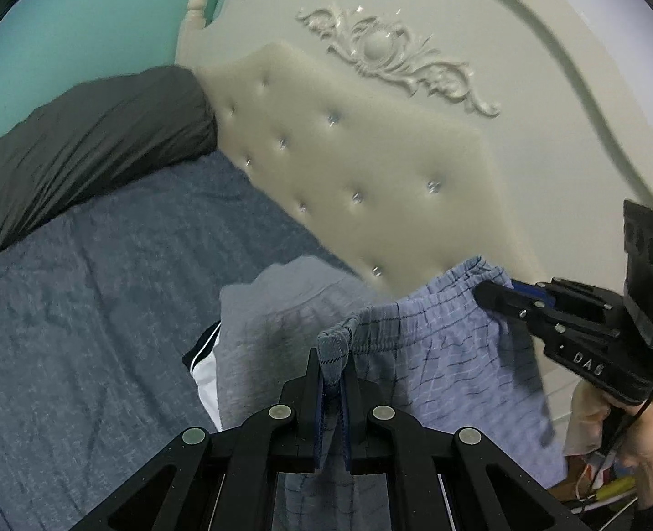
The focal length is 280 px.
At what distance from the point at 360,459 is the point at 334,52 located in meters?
0.508

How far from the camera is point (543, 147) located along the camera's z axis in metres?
0.248

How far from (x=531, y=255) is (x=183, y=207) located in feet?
2.121

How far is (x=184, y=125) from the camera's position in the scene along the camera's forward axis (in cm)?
54.6

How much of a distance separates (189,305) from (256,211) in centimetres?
25.3

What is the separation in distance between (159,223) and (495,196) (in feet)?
1.951

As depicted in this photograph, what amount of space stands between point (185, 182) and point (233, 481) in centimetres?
67.0

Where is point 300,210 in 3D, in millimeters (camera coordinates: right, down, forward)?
(-54, -113, 572)

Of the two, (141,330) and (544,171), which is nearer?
(544,171)

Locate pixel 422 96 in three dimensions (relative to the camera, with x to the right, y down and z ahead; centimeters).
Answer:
(13.1, -23.8, 32.5)

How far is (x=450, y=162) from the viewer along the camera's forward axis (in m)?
0.337

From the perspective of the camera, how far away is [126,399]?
29.2cm

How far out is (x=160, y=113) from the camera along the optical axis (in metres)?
0.495

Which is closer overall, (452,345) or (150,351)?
(452,345)

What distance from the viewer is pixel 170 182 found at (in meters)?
0.578

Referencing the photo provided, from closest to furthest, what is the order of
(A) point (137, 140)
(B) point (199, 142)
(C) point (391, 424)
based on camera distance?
(C) point (391, 424)
(A) point (137, 140)
(B) point (199, 142)

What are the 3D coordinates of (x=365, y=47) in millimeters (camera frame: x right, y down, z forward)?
(59, -335, 333)

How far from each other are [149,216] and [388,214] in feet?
1.568

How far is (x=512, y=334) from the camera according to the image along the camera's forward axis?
168 mm

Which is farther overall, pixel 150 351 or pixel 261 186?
pixel 261 186

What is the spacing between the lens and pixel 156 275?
0.435m

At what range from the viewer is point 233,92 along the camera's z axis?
1.762 feet

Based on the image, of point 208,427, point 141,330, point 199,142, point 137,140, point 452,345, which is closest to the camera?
point 452,345
